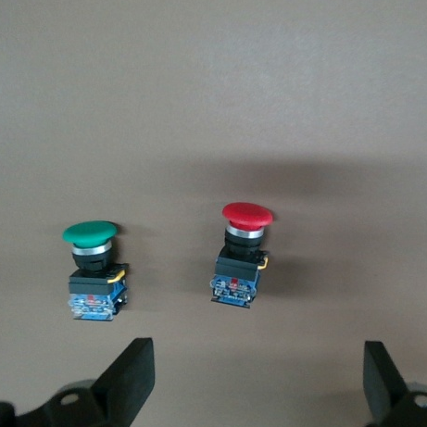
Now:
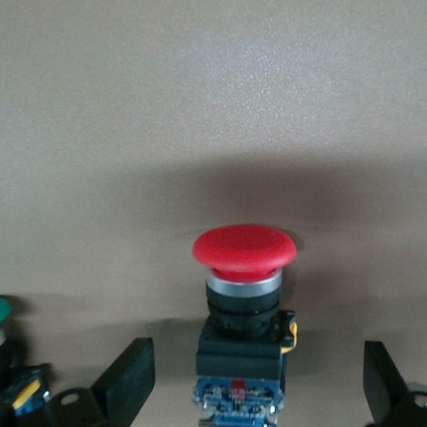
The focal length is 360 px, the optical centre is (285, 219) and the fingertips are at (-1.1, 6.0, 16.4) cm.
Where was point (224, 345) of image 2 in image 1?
[230, 260]
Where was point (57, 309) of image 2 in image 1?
[139, 234]
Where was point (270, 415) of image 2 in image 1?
[247, 300]
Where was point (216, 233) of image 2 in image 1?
[234, 205]
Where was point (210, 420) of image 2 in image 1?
[217, 298]
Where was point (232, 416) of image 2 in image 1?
[228, 297]
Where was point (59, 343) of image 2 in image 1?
[137, 253]
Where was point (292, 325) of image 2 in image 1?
[265, 257]
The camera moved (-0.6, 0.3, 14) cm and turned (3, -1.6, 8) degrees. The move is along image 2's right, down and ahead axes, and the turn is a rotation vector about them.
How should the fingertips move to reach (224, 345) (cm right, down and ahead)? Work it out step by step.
Match in image 1: (230, 260)
Lens distortion: small
Corrected for the turn = (230, 260) rotated by (-3, 1.6, -8) degrees = (247, 286)
Parallax in y = 286 - 345 = -59 px
Pixels from centre = 286 - 219 = 67 px
Depth = (focal length * move down - pixels from centre * move ahead) / parallax = (360 * 0.3 - 67 * 14) / (-59) = (108 - 938) / (-59) = -830 / (-59) = 14.1 cm
Right of the camera = (x - centre x) * depth / focal length = (224 - 285) * 14.1 / 360 = -2.4 cm
Down from the camera = (y - centre y) * depth / focal length = (345 - 219) * 14.1 / 360 = 4.9 cm
Offset = (right, down, depth) - fingertips = (-2.4, 4.9, 14.1) - (-1.1, 6.0, 16.4) = (-1.3, -1.1, -2.3) cm
If I closed now, would that point be between the fingertips? maybe
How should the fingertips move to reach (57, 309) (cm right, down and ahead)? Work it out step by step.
Match in image 1: (139, 234)
Lens distortion: small
Corrected for the turn = (139, 234) rotated by (-3, 1.6, -8) degrees = (155, 272)
Parallax in x = 155 - 57 = 98 px
Pixels from centre = 155 - 285 = -130 px
Depth = (focal length * move right - pixels from centre * move ahead) / parallax = (360 * (-0.6) - (-130) * 14) / 98 = (-216 - (-1820)) / 98 = 1604 / 98 = 16.4 cm
Right of the camera ~ -10.6 cm
Down from the camera ~ 4.2 cm
Offset = (right, down, depth) - fingertips = (-10.6, 4.2, 16.4) - (-1.1, 6.0, 16.4) = (-9.5, -1.8, 0.0) cm
If I closed now, would that point be between the fingertips? no
